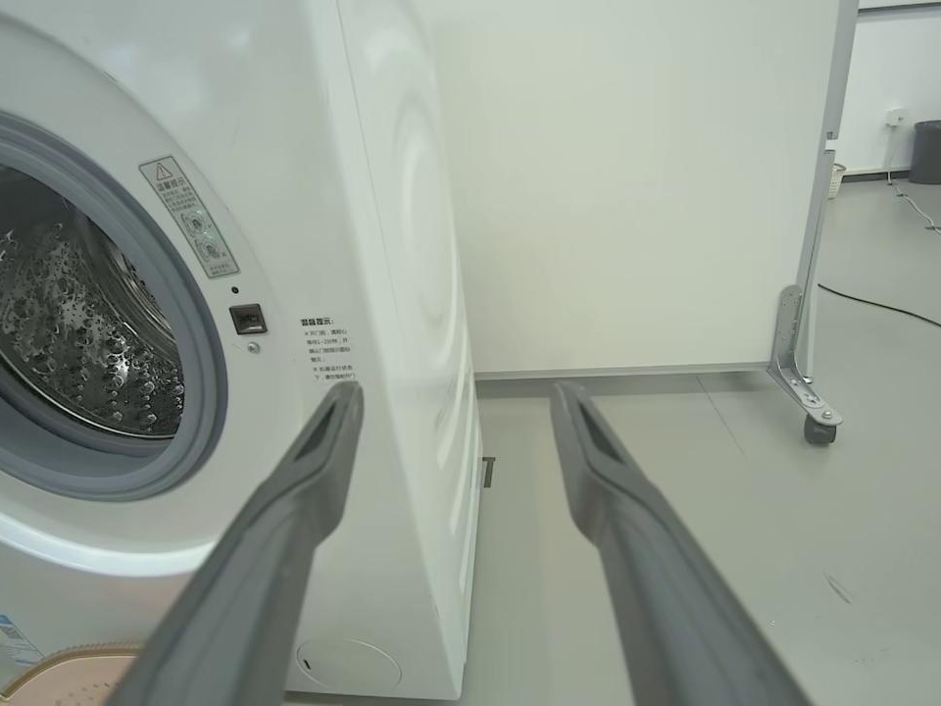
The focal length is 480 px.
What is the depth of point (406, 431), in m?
0.361
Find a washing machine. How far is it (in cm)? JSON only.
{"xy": [134, 231], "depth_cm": 32.4}
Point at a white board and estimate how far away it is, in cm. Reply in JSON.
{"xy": [635, 106], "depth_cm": 77.7}
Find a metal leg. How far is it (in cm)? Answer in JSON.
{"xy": [822, 420], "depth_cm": 80.8}
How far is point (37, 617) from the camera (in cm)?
55.5
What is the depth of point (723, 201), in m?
0.828
